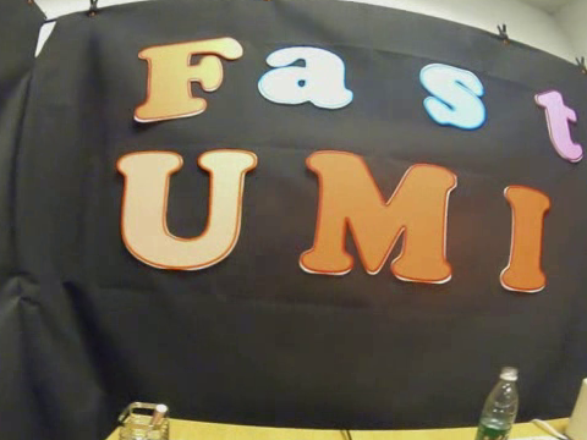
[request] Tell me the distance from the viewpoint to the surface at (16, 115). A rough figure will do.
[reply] 0.93 m
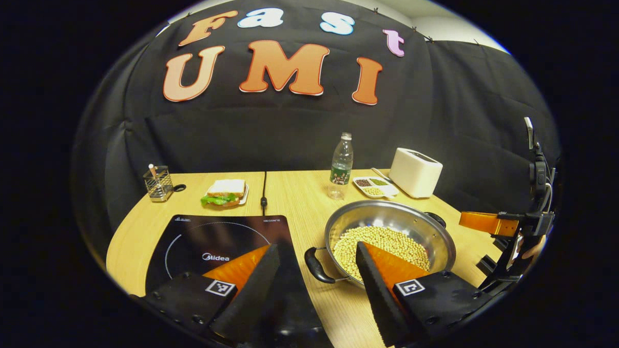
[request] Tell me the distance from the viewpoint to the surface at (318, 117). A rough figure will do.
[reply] 0.69 m
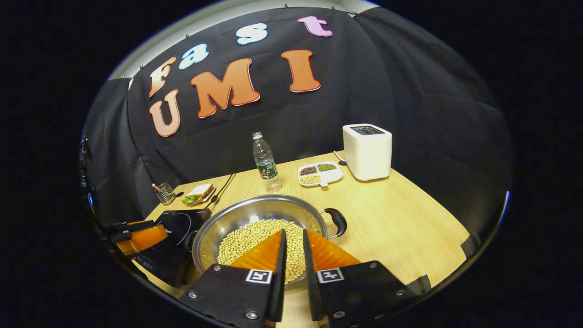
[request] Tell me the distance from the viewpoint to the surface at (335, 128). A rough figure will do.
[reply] 0.76 m
